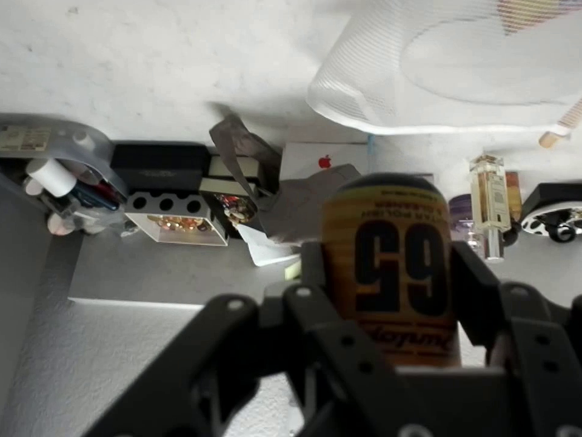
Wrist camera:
Pixel (367, 22) is how far from the camera, in mm?
=> 323
Let me know the depth of pixel (454, 313). Give it in mm.
=> 142
Can you estimate how far pixel (501, 271) is from pixel (367, 22), in mm?
=> 418
